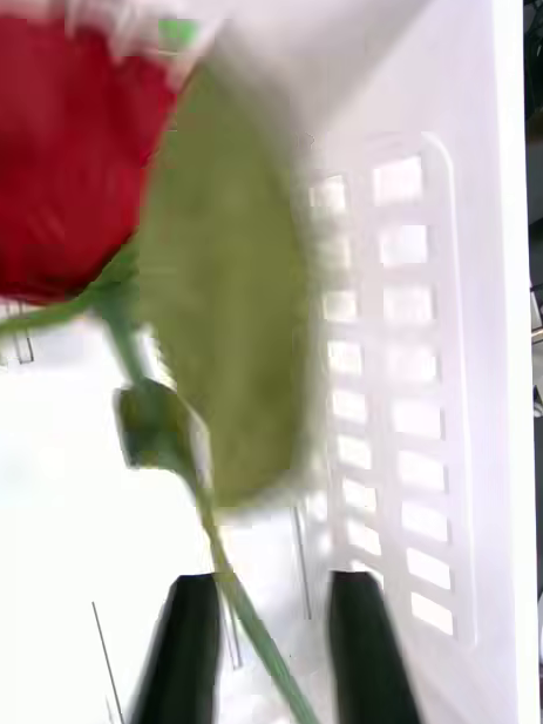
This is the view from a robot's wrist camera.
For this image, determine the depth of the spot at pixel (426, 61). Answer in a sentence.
Along the camera's viewing axis, the spot at pixel (426, 61) is 16.6 cm out.
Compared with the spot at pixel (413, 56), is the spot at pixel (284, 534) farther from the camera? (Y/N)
Y
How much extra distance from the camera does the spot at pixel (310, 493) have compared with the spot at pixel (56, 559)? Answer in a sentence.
The spot at pixel (310, 493) sits deeper in the scene than the spot at pixel (56, 559), by 6.6 cm.
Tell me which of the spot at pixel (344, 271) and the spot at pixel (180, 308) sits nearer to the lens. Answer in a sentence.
In the depth comparison of the spot at pixel (344, 271) and the spot at pixel (180, 308), the closer one is the spot at pixel (180, 308).
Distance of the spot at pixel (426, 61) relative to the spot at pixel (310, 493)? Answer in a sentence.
From the spot at pixel (310, 493) to the spot at pixel (426, 61) it is 20.2 cm.
